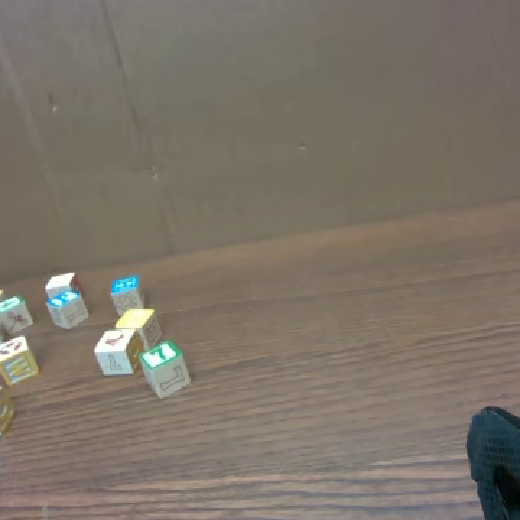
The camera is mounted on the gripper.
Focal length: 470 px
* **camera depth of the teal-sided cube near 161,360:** 38.3cm
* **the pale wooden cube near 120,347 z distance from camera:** 41.5cm
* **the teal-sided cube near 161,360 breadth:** 3.3cm
